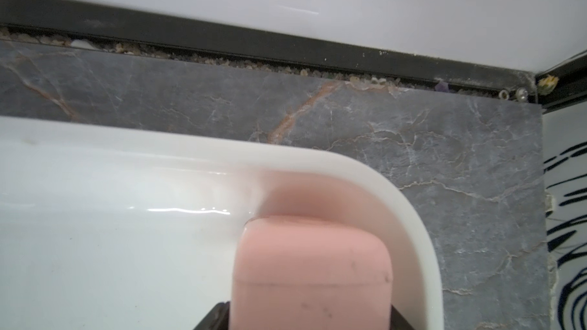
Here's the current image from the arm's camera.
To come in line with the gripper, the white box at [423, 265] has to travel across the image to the left.
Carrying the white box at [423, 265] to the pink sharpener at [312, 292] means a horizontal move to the left in the frame.
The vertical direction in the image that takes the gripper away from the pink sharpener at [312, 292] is down.
